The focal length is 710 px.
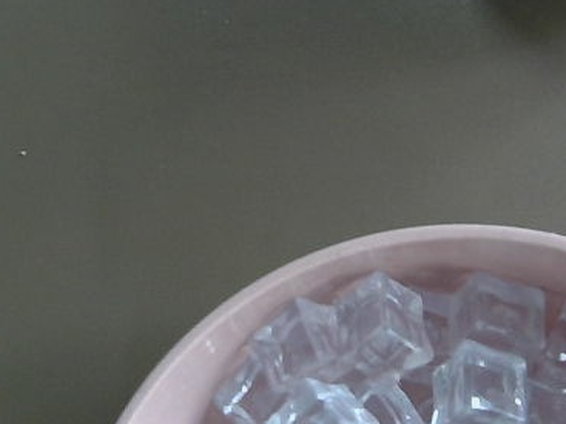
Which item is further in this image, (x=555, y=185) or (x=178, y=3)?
(x=178, y=3)

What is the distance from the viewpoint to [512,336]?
208 millimetres

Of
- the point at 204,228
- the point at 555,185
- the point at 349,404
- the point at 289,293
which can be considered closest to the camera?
the point at 289,293

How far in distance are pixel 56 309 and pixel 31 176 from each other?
0.180ft

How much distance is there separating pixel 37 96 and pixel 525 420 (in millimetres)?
224

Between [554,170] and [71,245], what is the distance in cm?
19.2

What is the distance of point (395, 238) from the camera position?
0.178 m

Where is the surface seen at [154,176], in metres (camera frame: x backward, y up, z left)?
(-0.290, 0.014, 0.051)

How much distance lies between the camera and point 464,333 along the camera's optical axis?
210 millimetres

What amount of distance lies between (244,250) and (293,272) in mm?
100

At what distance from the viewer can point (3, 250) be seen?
297mm

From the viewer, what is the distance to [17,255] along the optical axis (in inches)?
11.66

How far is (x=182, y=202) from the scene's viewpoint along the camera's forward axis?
28.7 centimetres

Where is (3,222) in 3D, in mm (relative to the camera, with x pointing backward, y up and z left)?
(-298, -4, 113)

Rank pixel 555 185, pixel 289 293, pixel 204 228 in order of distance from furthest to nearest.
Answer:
pixel 204 228
pixel 555 185
pixel 289 293

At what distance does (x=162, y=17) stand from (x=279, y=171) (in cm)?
8.0

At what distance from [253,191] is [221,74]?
49 mm

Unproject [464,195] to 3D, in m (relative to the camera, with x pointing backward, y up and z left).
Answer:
(-0.271, 0.007, -0.070)

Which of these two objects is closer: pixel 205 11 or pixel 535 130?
pixel 535 130

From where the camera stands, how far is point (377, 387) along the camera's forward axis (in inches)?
8.42

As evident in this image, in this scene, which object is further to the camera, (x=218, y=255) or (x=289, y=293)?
(x=218, y=255)

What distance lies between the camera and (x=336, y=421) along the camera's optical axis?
0.214 meters

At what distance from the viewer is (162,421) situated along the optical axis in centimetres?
19.9
